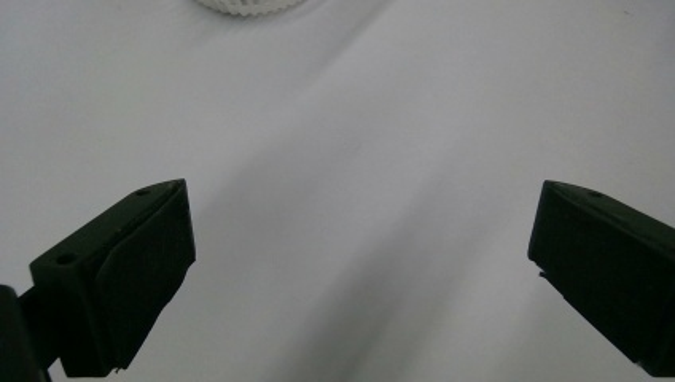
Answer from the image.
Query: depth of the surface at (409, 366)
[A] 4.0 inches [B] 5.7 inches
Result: B
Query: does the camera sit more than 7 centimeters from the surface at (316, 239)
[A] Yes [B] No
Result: A
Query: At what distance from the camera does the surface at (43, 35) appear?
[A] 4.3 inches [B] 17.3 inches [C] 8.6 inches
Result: C
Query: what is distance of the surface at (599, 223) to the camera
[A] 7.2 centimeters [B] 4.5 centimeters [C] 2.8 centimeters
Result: A
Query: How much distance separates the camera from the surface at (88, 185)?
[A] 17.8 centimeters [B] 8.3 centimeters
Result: A
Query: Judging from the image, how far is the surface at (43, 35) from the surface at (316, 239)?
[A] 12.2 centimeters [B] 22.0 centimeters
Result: B
